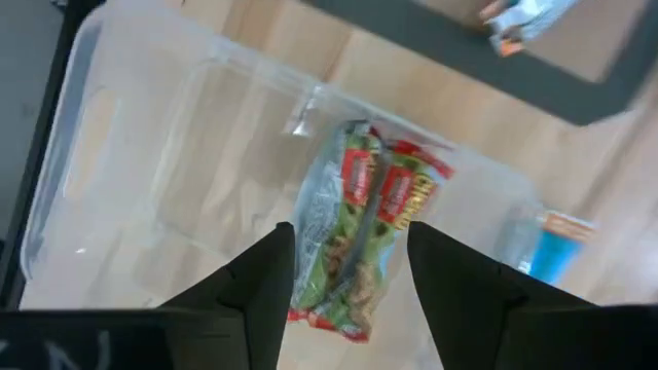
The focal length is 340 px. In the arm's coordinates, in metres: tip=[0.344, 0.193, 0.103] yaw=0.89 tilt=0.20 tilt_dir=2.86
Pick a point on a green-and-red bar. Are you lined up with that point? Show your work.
Green-and-red bar: pixel (367, 231)
Spot straight below the gripper: (357, 193)
Offset right in the picture: about 0.006 m
Offset up in the picture: about -0.022 m
Picture right, in the arm's axes = (cos(yaw), sin(yaw)) = (cos(0.89), sin(0.89)) = (0.629, 0.777)
Picture up, in the arm's axes = (-sin(yaw), cos(yaw)) = (-0.777, 0.629)
Move = offset right * picture right + offset up * picture up = 0.006 * (0.629, 0.777) + (-0.022) * (-0.777, 0.629) = (0.021, -0.009) m
Target = tip + move = (0.344, 0.193) + (0.021, -0.009) = (0.365, 0.184) m
Length of the move = sqrt(0.021^2 + (-0.009)^2) = 0.023 m
Lined up (within 0.02 m)? 0.023 >= 0.02, so no
